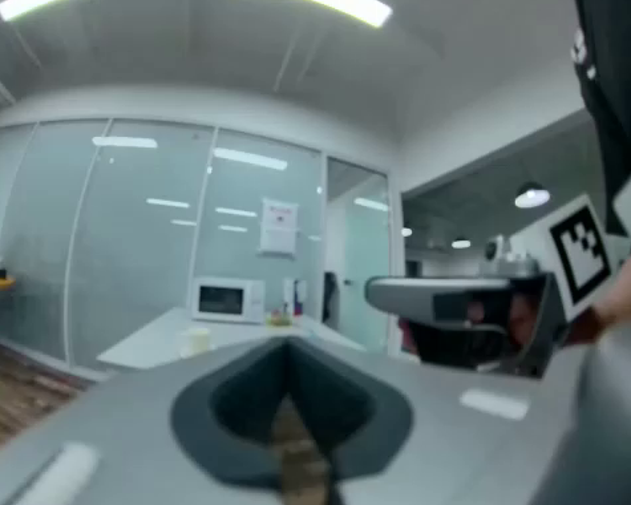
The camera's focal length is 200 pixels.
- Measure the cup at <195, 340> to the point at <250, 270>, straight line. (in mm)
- Around 960 mm, point to point.
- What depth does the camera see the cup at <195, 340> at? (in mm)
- The depth is 572 mm.
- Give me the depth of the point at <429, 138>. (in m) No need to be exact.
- 1.92 m, roughly.
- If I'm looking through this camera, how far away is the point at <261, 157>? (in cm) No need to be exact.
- The depth is 162 cm.
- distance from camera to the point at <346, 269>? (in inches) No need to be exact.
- Around 96 in.
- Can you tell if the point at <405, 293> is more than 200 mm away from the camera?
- no
